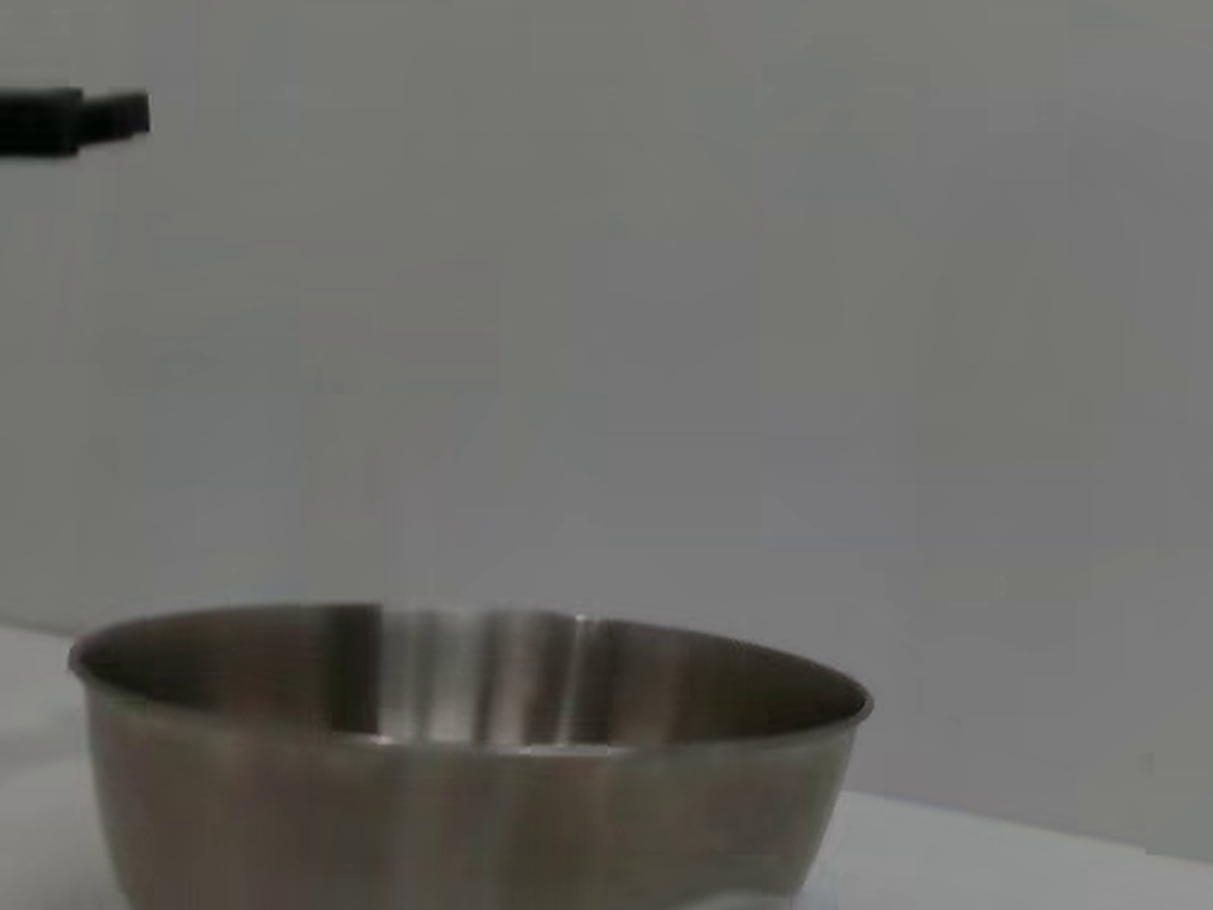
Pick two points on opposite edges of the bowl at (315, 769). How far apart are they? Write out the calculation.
True span: about 19.0 cm
Edges: (94, 768), (844, 768)
Span in the image = 844 - 94 = 750 px
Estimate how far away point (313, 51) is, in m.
0.778
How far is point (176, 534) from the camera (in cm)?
80.6
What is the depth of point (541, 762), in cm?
33.2
